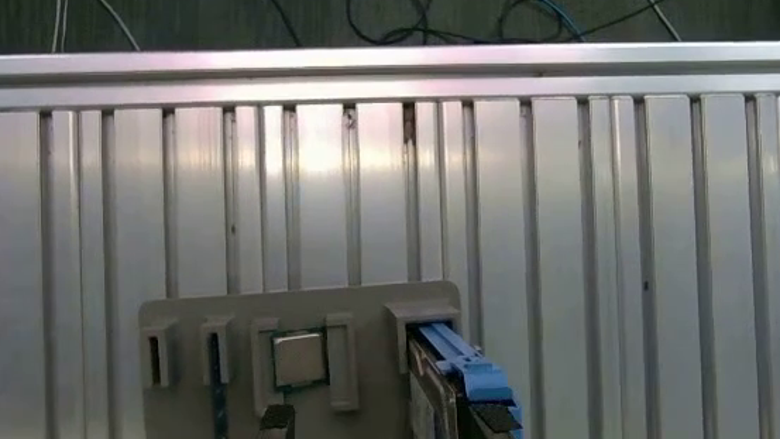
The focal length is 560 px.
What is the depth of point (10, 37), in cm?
120.0
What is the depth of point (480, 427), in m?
0.135
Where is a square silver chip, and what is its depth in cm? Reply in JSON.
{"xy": [296, 360], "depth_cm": 35.0}
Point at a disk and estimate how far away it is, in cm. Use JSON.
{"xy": [447, 395], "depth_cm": 22.7}
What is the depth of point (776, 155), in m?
0.385
